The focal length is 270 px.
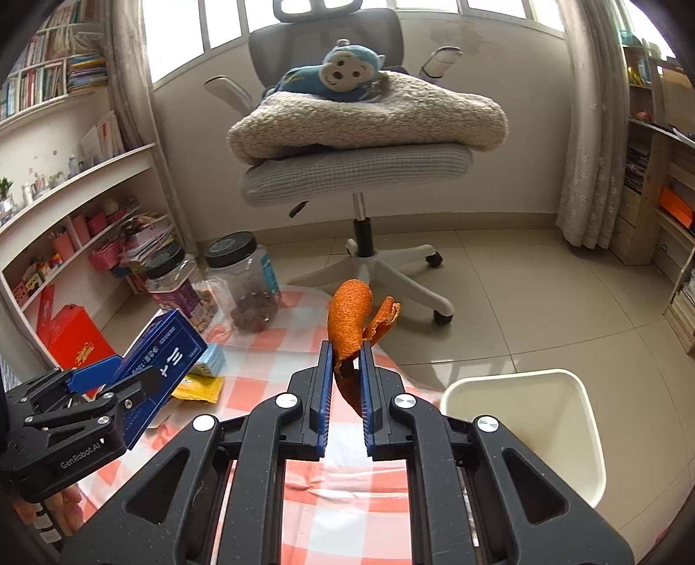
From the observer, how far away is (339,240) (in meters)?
1.297

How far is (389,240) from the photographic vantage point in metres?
1.215

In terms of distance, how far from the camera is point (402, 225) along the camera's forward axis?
1.253 m

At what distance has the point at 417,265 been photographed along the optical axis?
1017 mm

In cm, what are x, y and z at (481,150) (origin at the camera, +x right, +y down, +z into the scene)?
(28.1, -28.1, 46.1)

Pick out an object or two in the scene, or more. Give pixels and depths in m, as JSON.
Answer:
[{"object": "white bin", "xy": [521, 427], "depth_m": 0.345}]

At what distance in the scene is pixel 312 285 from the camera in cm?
88.7

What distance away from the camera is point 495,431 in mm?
57

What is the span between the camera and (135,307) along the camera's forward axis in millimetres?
1121

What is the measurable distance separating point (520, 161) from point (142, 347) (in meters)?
1.413

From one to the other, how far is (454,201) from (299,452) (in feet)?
4.233

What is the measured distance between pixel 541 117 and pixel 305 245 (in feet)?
4.456

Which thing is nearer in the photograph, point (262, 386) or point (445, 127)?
point (262, 386)

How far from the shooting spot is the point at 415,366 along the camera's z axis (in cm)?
65.3

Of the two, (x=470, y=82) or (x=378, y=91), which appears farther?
(x=470, y=82)

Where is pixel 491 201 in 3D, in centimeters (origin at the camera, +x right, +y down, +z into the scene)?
(69.6, -40.2, 112.5)

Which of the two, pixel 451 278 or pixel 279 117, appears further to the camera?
pixel 451 278

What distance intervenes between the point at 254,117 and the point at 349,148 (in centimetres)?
18.6
